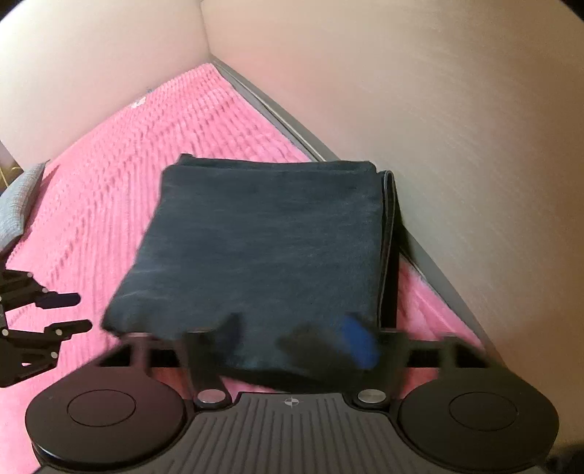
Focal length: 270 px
Work out how far the spot at [209, 402] is from the camera's viewpoint. Its depth is about 0.055 meters.
What's the as-the-crow-flies distance from the spot at [150, 359] to the spot at [209, 402]? It's about 0.029 meters.
which is nearer, the spot at [81, 125] or the spot at [150, 359] The spot at [150, 359], by the look of it.
distance from camera to the spot at [137, 41]? Somewhere near 0.737 meters.
How far is the spot at [115, 410] from me, looking through this camera? It's about 0.044 meters away.
The spot at [457, 399] — depth? It's roughly 0.048 meters from the lens.
Camera-to-spot at [131, 419] range? About 0.043 meters.
